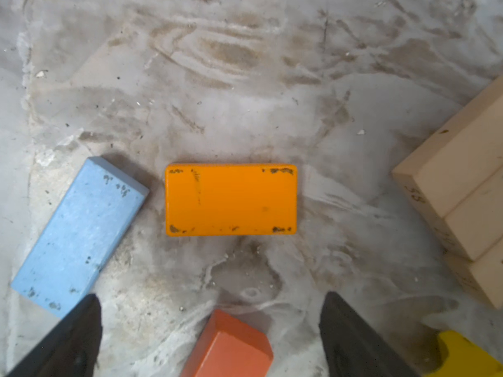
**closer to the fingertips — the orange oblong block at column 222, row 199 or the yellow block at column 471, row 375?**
The orange oblong block.

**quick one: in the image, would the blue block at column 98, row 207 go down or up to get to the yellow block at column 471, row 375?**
Down.

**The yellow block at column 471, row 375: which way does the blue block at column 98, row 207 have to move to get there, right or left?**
Right.

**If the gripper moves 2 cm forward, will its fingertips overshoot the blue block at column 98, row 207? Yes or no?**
No.

